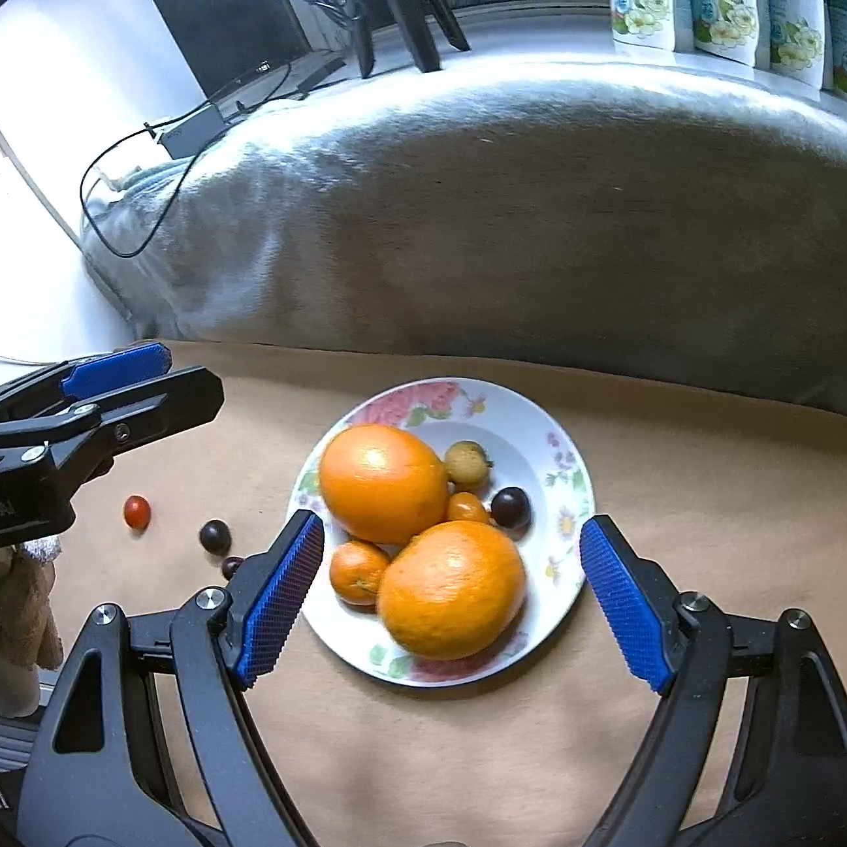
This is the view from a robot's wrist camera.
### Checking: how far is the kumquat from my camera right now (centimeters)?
21.4

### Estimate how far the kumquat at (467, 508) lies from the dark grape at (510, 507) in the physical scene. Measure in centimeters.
2.3

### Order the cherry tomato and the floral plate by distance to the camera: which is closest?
floral plate

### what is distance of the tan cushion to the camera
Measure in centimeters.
19.6

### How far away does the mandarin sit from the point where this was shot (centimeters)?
19.6

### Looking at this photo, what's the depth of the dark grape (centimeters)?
20.9

